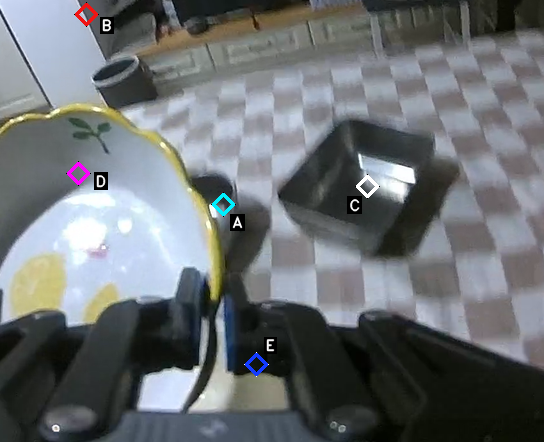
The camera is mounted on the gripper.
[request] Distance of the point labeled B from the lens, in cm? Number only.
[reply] 191.9
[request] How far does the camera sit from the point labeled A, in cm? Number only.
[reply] 43.8
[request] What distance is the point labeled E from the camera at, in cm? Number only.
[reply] 10.0
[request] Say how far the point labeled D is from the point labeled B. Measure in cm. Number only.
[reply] 209.8
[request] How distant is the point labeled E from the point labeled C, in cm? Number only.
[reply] 37.7
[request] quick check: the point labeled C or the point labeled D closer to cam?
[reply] point labeled D
